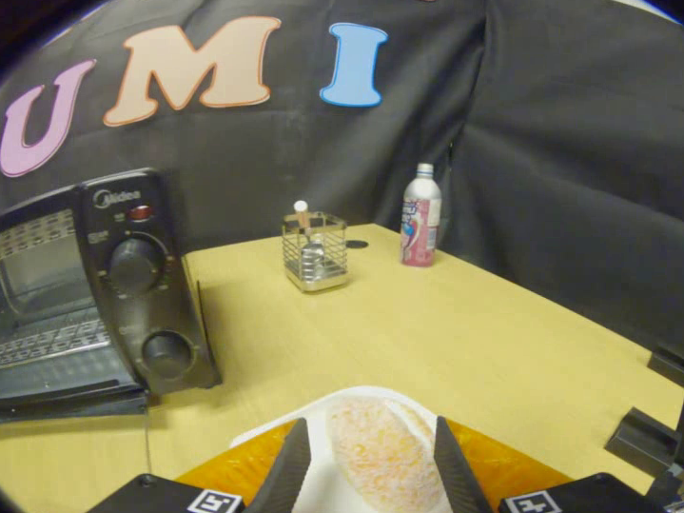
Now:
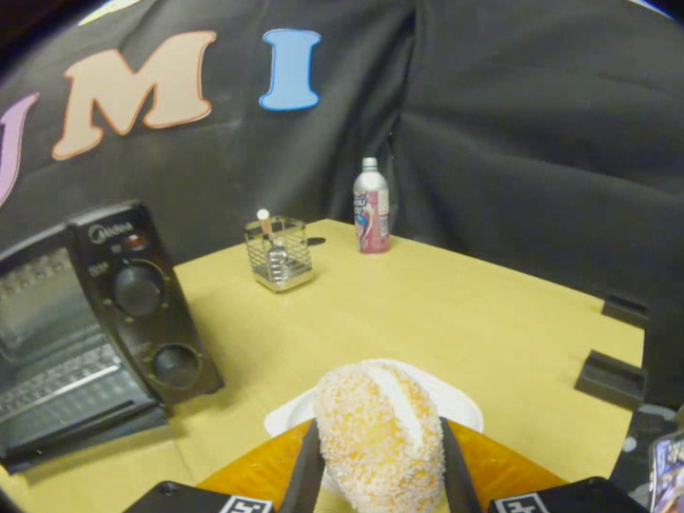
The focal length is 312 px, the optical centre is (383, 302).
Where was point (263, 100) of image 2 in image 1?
[324, 93]
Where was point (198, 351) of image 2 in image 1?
[194, 343]
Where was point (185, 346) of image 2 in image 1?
[181, 335]
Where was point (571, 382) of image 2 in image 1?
[602, 440]
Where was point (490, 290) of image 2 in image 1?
[532, 322]
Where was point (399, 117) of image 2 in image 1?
[462, 128]
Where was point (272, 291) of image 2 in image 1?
[300, 290]
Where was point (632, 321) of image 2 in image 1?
[676, 378]
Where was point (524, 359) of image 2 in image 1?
[557, 406]
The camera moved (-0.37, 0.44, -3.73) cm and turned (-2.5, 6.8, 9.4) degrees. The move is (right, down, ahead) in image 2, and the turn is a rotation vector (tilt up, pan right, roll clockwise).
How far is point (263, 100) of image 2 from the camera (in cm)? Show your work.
In image 1: (324, 93)
Lens distortion: too large to triangulate
Depth by eye: about 53.5 cm
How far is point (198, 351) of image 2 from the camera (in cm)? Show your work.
In image 1: (194, 343)
Lens distortion: too large to triangulate
Depth by eye: about 22.0 cm
